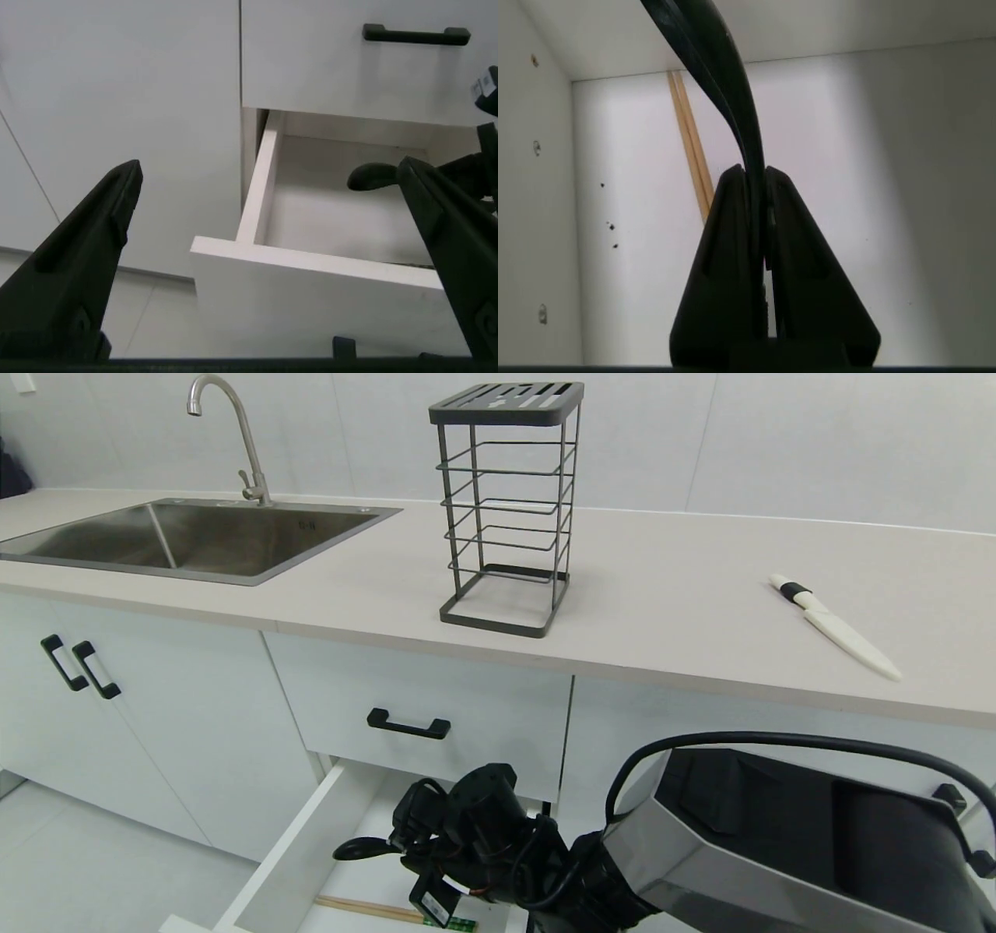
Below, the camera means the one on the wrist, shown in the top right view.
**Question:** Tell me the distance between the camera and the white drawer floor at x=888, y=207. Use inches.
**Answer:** 10.9 inches

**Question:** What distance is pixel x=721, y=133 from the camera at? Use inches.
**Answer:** 11.2 inches

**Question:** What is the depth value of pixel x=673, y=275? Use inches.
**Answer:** 9.9 inches

